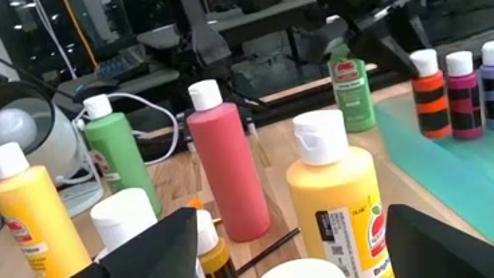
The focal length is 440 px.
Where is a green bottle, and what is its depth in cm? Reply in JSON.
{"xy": [117, 155], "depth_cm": 50.9}
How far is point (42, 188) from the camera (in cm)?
38.5
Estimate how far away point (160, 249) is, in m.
0.079
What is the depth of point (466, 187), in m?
0.346
